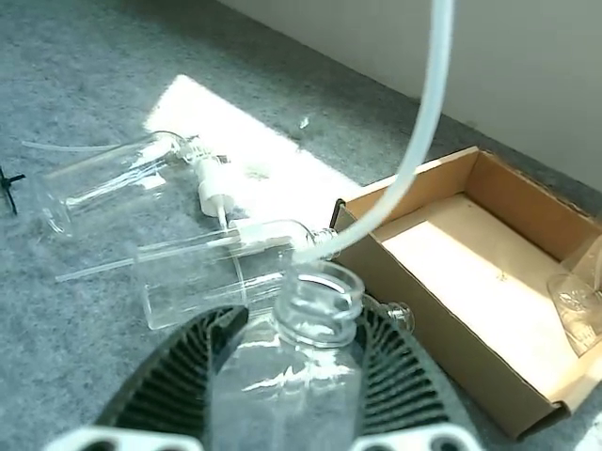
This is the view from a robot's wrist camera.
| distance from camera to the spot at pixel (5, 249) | 0.240 meters |
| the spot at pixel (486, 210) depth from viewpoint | 0.346 meters |
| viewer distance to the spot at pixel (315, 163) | 0.355 meters |
